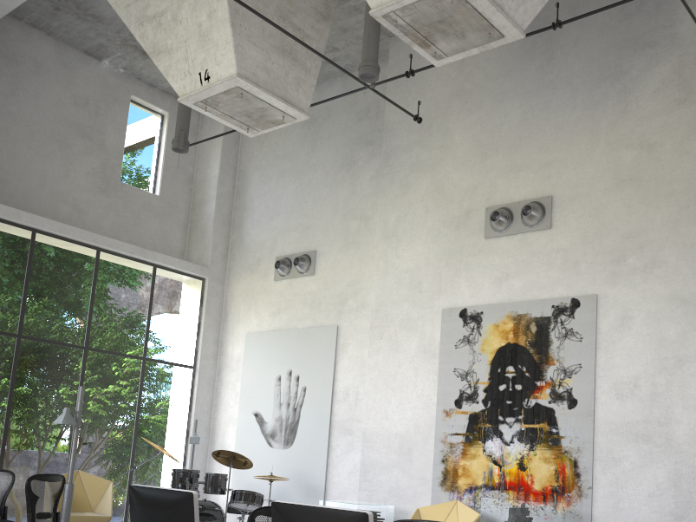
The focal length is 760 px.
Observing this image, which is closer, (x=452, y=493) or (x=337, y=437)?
(x=452, y=493)

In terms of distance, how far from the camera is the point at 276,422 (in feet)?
43.7

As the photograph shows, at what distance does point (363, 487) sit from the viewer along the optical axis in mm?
11154

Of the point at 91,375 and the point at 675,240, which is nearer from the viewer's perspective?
the point at 675,240

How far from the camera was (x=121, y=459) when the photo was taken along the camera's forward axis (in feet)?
107

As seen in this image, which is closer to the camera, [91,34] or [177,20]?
[177,20]

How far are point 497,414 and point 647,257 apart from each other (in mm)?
2764

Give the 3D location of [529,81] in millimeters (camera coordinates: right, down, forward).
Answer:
(2573, -2525, 11076)

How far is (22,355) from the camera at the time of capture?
28214 mm

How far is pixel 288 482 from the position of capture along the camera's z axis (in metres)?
12.8

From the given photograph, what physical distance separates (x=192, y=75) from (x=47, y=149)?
5.32 meters

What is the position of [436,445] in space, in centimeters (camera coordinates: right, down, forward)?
(124, 259, 1047)

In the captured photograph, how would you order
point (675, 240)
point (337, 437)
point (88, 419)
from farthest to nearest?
point (88, 419), point (337, 437), point (675, 240)

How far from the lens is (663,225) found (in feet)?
30.2

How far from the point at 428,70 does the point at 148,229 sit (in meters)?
6.23

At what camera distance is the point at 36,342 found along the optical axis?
28845 millimetres

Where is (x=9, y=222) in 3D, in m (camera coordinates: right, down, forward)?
(-5.28, -0.58, 12.28)

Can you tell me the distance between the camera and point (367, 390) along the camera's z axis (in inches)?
456

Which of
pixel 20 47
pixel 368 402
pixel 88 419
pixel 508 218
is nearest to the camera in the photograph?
pixel 508 218

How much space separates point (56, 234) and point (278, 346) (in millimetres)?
4132

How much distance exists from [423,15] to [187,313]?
29.5 meters

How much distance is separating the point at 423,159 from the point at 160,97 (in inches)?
248

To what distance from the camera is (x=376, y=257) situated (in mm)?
12163
